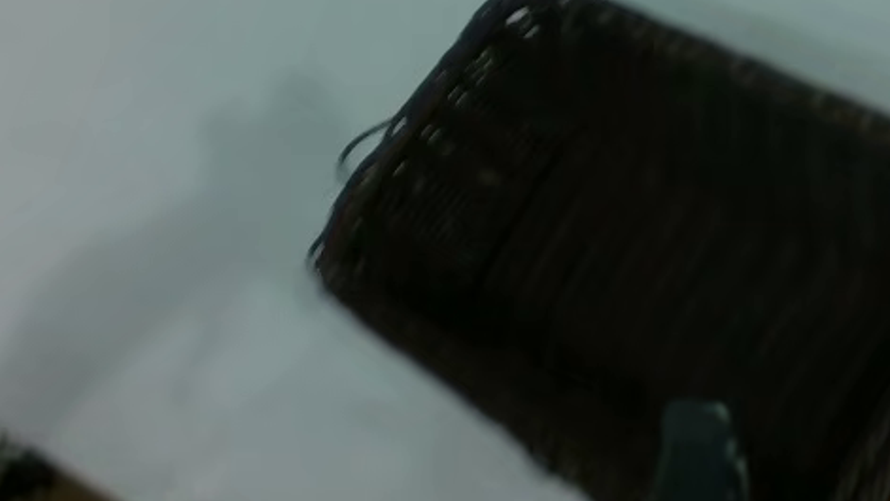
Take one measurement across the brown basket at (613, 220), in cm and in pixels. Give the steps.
True size ≈ 20.9 cm
Edge pixels: (555, 472), (777, 72)
Apparent size = sqrt((777 - 555)^2 + (472 - 72)^2) = 457 px
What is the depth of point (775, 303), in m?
0.613
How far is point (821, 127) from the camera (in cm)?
53.1
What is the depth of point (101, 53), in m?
0.891
